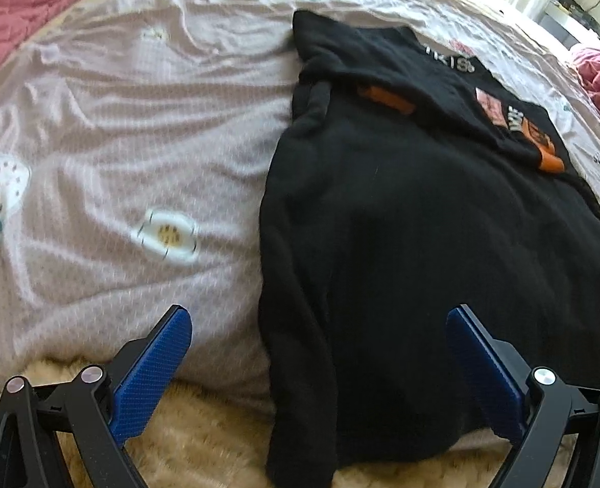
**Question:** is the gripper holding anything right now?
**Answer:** no, there's nothing between its fingers.

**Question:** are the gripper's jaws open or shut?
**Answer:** they're wide open.

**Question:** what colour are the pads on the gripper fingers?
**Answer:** the pads are blue.

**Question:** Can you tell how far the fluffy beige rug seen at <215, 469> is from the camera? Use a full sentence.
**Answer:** The scene depth at the fluffy beige rug seen at <215, 469> is 9.7 cm.

